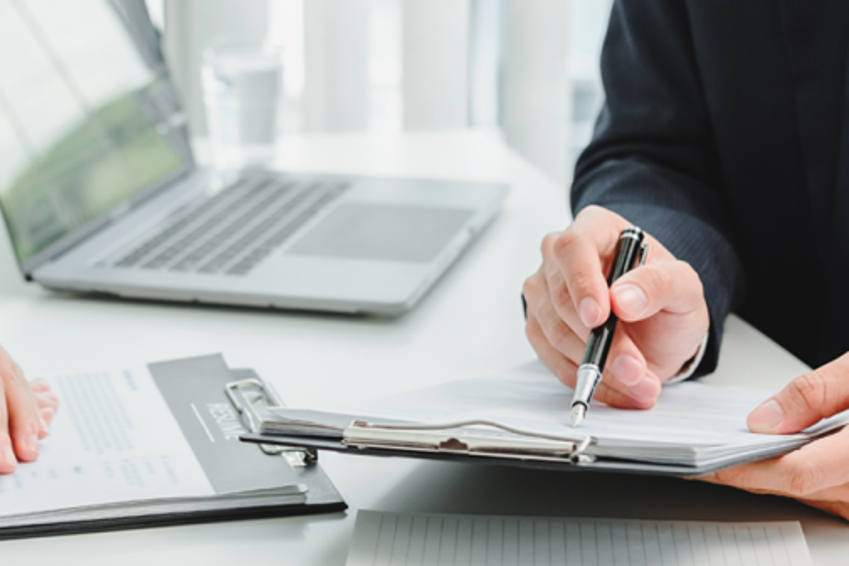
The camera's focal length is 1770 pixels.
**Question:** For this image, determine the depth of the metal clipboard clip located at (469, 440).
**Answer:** 73 centimetres

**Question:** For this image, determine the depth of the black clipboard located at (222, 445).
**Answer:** 85 centimetres

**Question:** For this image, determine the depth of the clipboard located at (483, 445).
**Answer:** 73 centimetres

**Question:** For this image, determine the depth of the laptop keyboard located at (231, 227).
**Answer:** 124 centimetres

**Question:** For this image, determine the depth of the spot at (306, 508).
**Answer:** 80 centimetres

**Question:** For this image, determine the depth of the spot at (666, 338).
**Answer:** 89 centimetres

